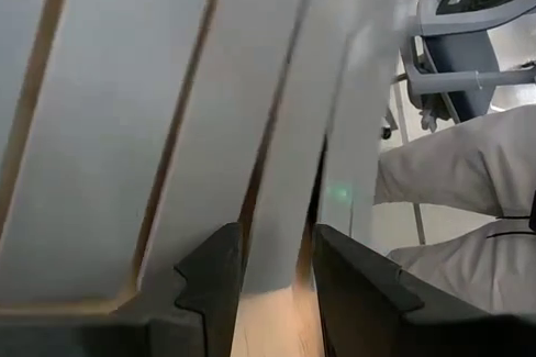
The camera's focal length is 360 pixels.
To center the gripper's aim on the panel slat at 132,14, which vertical direction in the camera picture? Tell me briefly.
=> It has to go up to point at the panel slat at 132,14.
Tell me whether the panel slat at 132,14 sits left of the fingers. Yes or no?
=> yes
